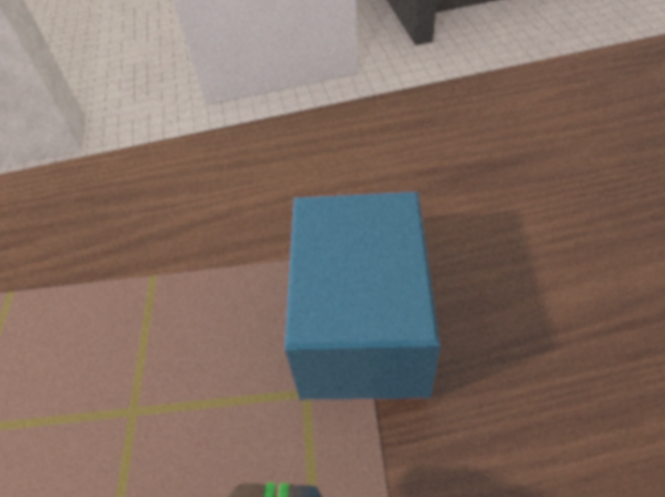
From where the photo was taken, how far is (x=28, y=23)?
1.40 metres

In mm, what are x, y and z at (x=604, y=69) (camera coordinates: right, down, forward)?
(130, -86, 260)

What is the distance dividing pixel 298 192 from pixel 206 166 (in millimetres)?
46

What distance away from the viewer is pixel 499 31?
184.4 centimetres

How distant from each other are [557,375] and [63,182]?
0.21m

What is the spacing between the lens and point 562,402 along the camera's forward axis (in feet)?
0.54

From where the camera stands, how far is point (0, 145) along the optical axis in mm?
1531

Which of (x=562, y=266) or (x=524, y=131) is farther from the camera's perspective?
(x=524, y=131)

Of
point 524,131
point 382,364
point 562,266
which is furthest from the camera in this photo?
point 524,131

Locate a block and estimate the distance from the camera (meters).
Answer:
(361, 299), 0.147 meters

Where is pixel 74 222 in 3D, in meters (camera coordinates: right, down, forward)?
(-0.109, -0.011, 0.223)

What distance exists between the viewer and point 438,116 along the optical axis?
24.7cm

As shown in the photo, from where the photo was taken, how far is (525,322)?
180mm

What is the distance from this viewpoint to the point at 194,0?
1445 millimetres

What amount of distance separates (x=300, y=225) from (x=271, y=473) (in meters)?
0.07

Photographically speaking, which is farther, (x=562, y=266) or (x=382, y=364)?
(x=562, y=266)

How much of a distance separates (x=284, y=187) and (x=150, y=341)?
83 mm

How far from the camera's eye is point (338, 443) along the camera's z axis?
15.9cm
